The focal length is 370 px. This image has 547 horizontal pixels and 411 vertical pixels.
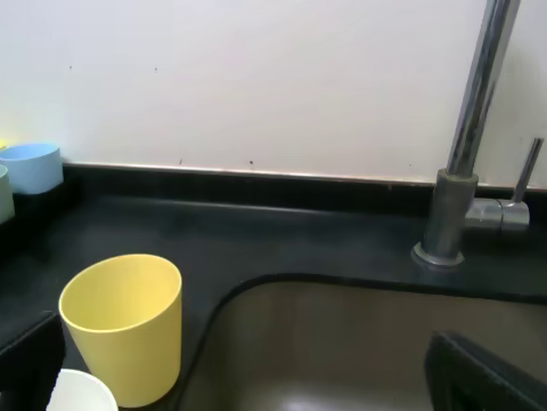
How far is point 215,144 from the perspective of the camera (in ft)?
1.59

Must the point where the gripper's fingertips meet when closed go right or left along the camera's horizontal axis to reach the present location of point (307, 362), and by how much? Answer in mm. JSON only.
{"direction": "right", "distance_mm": 33}

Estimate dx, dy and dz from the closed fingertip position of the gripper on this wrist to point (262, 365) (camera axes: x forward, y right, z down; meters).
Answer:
(0.187, -0.001, 0.092)

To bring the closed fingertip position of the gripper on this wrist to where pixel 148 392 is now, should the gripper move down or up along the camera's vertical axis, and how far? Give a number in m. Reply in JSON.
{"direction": "down", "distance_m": 0.090}

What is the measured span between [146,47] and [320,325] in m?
0.37

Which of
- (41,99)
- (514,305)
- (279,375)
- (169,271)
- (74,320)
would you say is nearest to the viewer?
(74,320)

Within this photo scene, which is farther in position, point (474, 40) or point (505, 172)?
point (505, 172)

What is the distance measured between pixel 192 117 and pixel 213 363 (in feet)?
1.01

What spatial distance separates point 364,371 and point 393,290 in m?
0.10

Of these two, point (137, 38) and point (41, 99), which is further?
point (41, 99)

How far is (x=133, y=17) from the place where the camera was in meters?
0.43

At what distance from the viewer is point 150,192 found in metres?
0.51

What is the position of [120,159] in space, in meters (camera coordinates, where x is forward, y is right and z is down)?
(0.513, -0.217, -0.065)

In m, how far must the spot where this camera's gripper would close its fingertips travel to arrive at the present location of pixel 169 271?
0.17

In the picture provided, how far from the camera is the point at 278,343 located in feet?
1.01

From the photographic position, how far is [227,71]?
443mm

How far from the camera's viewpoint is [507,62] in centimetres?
41.5

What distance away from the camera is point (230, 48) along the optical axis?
0.43m

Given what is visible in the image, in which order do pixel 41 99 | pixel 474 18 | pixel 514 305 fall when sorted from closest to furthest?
pixel 514 305 < pixel 474 18 < pixel 41 99

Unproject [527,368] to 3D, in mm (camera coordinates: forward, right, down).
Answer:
(294, 190, 123)

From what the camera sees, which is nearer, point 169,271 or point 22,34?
point 169,271

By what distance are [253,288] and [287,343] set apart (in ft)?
0.22

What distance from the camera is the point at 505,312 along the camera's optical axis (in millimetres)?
348

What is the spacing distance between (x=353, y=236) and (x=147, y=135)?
0.30m

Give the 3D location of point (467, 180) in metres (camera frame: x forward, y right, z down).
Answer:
(0.357, 0.177, -0.022)

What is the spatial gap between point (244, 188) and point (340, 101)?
6.33 inches

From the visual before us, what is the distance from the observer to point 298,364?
289 millimetres
